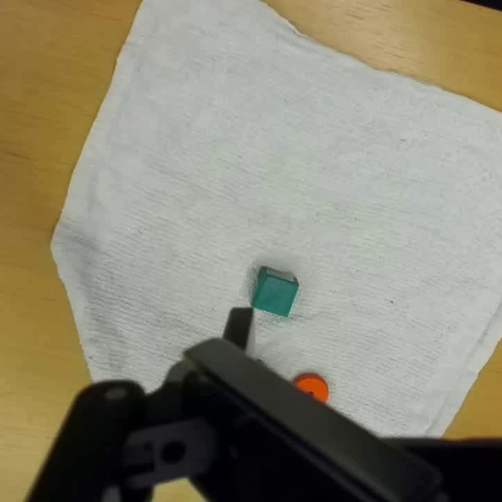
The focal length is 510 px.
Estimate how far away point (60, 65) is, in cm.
40.3
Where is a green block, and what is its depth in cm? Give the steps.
Position in the image: (277, 283)
Edge pixels: (269, 311), (280, 271)
Apparent size = sqrt((280 - 269)**2 + (311 - 271)**2) = 41 px
Physical size ~ 3.7 cm
Depth = focal length * physical size / apparent size = 510 * 3.7 / 41 = 46.0 cm
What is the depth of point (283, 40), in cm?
41.4
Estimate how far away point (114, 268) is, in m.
0.447
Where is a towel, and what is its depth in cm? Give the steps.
Position in the image: (277, 157)
Edge pixels: (83, 147), (499, 338)
Apparent size = sqrt((499 - 83)**2 + (338 - 147)**2) = 458 px
Physical size ~ 42.1 cm
Depth = focal length * physical size / apparent size = 510 * 42.1 / 458 = 46.9 cm
